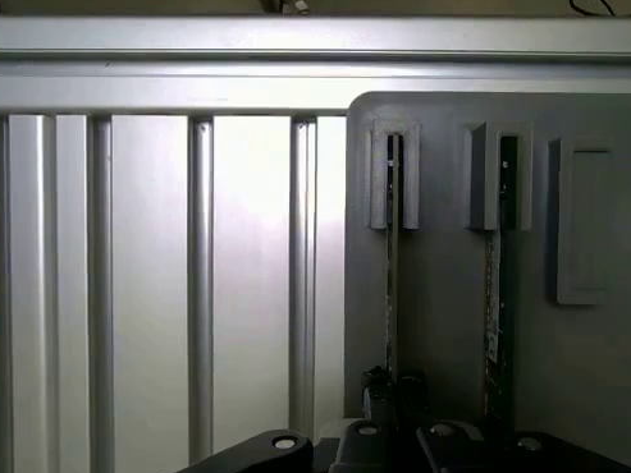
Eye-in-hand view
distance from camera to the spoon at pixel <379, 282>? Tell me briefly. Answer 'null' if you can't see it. null
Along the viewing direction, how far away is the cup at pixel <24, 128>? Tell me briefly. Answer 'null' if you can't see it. null
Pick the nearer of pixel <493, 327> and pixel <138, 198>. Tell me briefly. Pixel <493, 327> is nearer the lens.
